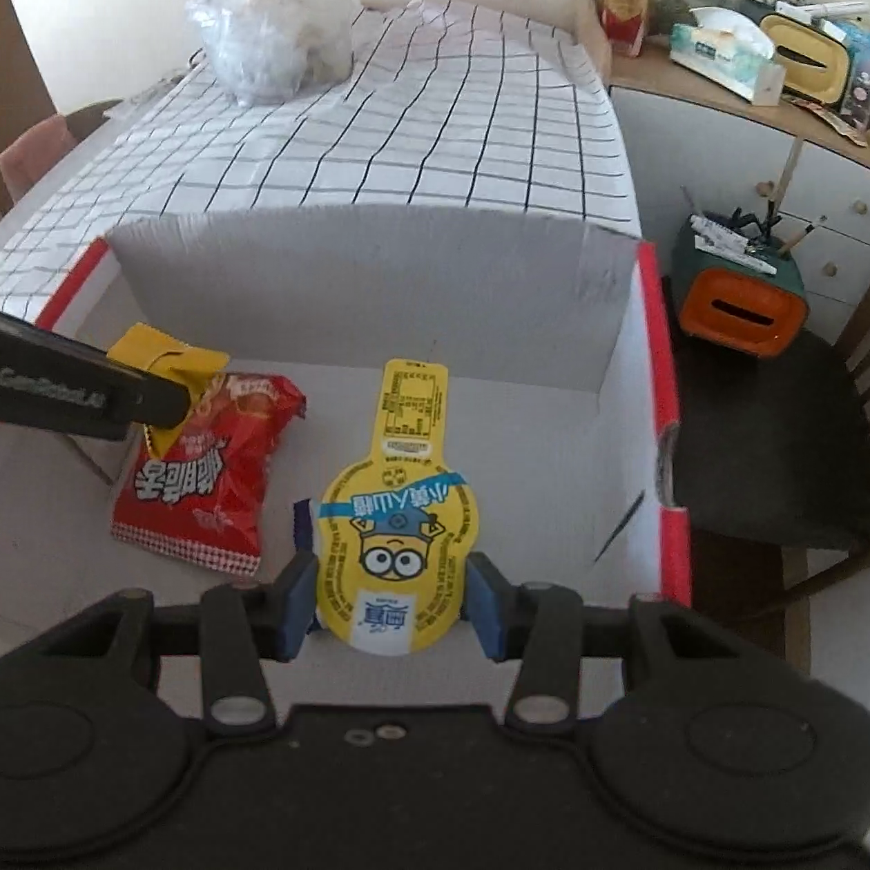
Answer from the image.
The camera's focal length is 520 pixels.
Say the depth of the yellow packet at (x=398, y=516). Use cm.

I'd estimate 15.7 cm.

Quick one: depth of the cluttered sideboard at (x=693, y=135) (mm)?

It's 512 mm away.

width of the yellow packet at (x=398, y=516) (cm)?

That'd be about 4.8 cm.

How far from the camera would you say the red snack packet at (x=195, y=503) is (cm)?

Its depth is about 23.5 cm.

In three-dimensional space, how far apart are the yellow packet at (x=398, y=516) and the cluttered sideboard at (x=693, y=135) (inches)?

Close to 27.2 in.

